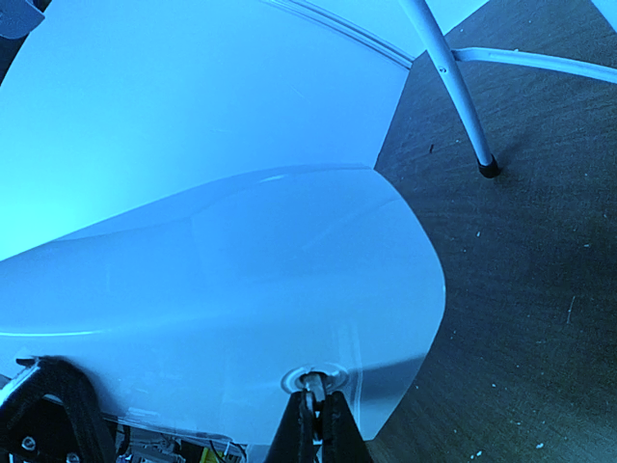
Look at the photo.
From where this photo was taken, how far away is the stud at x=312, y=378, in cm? About 9 cm.
